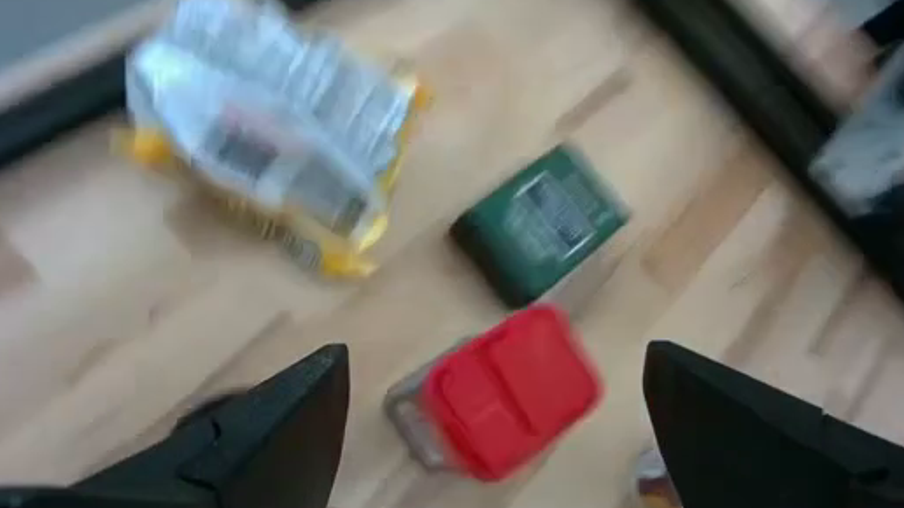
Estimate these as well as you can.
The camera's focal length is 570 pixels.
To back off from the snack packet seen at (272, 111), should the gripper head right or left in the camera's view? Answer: Right
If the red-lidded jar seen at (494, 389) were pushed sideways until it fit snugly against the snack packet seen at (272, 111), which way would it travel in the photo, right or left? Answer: Left
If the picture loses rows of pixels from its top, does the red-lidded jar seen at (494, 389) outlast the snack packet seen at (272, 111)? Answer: Yes
